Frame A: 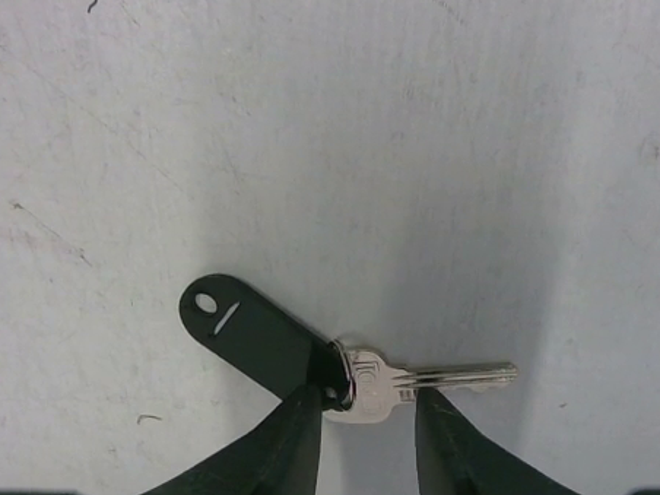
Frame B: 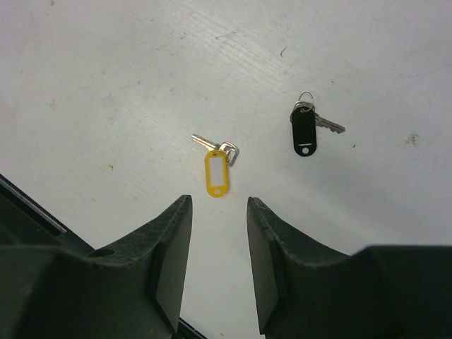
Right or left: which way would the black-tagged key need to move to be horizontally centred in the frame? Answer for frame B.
Left.
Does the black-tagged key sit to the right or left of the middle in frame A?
Left.
